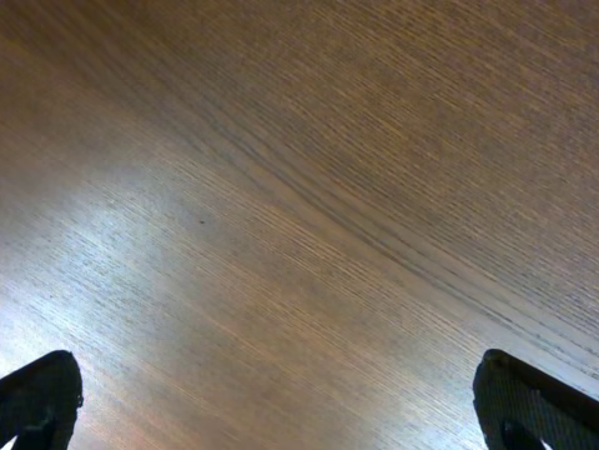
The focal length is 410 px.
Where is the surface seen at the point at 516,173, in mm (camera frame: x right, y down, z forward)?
(103, -25, 197)

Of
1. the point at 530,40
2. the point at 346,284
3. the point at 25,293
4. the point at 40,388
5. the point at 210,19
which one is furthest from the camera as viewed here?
the point at 25,293

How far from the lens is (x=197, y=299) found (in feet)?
0.889

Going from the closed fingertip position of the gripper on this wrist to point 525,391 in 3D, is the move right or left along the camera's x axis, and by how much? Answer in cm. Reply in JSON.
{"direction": "right", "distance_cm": 4.8}

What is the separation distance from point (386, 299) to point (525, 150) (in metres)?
0.105

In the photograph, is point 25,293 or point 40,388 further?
point 25,293

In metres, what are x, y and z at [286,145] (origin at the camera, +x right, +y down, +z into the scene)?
(-0.007, -0.043, 0.220)

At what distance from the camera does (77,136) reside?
0.828 ft

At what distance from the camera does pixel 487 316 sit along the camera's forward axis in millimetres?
224

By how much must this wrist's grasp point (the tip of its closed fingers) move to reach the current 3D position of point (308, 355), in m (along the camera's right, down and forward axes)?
(0.011, 0.051, 0.168)

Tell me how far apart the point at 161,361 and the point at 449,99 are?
0.856 ft

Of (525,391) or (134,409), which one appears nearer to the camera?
(525,391)

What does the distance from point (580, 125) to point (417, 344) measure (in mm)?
139

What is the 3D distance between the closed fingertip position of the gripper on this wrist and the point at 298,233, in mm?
144

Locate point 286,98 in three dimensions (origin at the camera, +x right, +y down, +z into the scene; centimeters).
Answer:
(-0.7, -6.6, 21.2)

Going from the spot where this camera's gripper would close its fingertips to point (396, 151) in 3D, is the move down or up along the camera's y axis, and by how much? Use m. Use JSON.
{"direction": "up", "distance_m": 0.071}

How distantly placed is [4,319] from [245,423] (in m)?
0.224

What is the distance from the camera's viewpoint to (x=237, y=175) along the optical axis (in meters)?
0.234

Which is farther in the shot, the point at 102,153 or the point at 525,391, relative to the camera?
the point at 102,153

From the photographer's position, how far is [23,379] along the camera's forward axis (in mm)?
74

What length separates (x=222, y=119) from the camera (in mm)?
225

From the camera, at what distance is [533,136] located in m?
0.190

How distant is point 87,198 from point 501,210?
0.251m

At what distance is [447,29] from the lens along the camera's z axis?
184 millimetres

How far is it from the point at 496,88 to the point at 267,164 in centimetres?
11.8

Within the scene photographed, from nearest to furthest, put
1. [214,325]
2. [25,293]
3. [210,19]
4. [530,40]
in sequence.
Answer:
[530,40] → [210,19] → [214,325] → [25,293]

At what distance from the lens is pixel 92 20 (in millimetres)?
224
